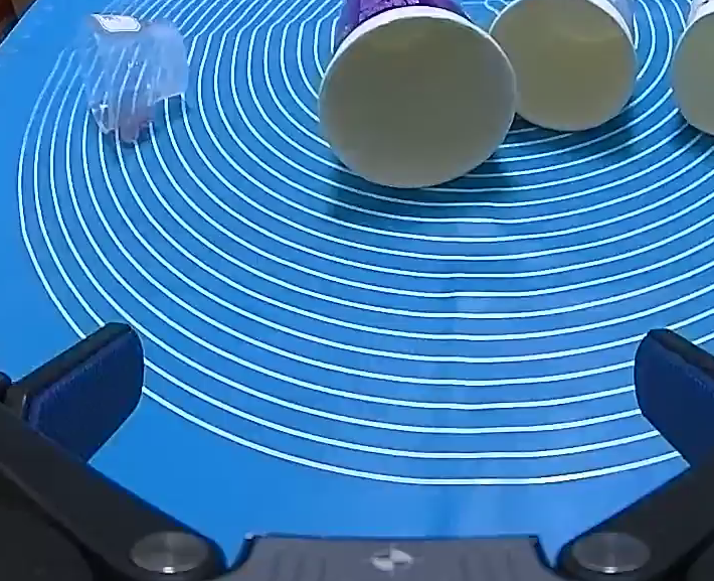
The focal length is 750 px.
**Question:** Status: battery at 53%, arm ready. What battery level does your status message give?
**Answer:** The battery level is 53%.

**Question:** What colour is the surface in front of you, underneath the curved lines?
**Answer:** The surface is blue.

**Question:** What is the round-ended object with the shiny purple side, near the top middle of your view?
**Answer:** A purple cup

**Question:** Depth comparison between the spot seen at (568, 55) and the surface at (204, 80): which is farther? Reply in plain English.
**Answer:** It's the surface at (204, 80).

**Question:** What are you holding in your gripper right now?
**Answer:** I'm not holding anything; my gripper is open and empty.

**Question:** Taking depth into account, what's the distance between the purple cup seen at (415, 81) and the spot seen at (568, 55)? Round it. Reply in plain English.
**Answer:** I get 7 centimeters.

